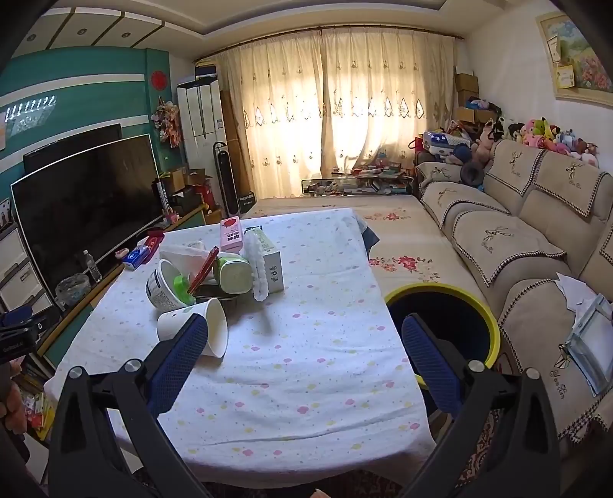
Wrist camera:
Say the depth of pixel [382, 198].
236 centimetres

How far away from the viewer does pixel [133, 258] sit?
50 centimetres

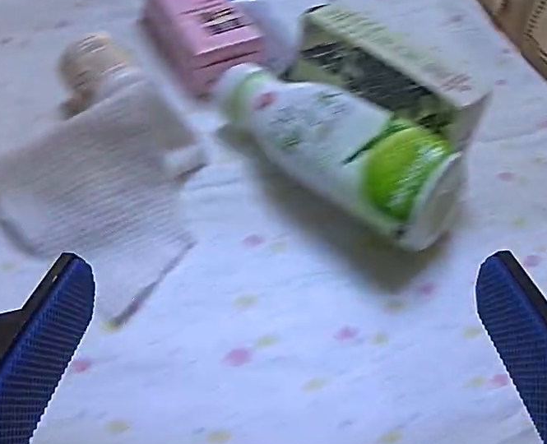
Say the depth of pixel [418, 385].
22 centimetres

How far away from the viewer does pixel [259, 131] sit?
28 centimetres

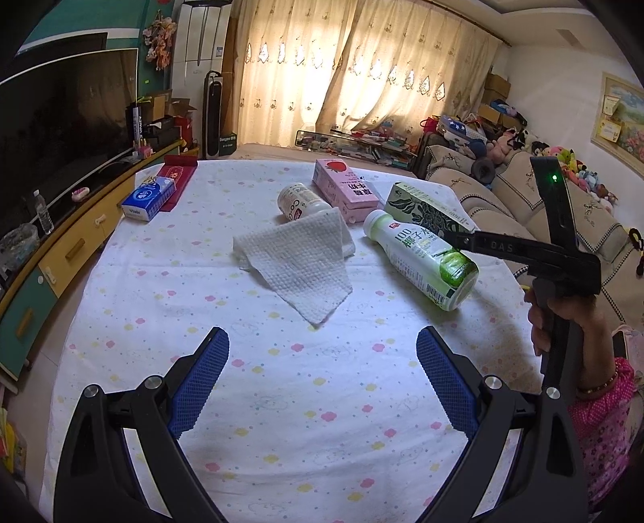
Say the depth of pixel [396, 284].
27 centimetres

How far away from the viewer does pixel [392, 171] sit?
222 centimetres

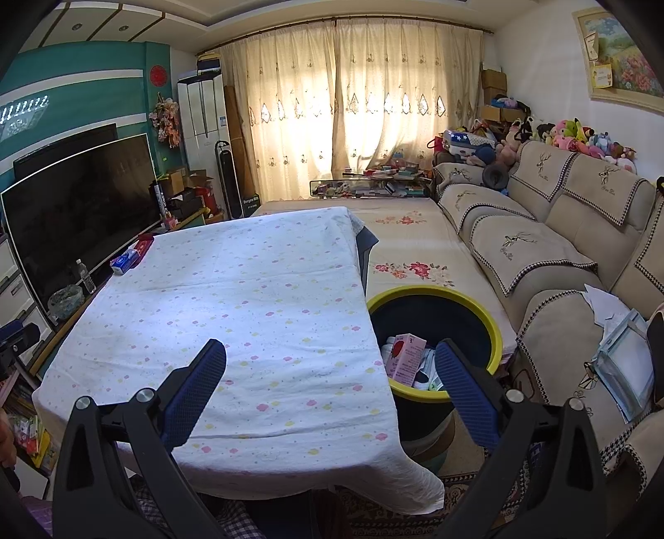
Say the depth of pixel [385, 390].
24 centimetres

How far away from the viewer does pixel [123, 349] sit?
29 centimetres

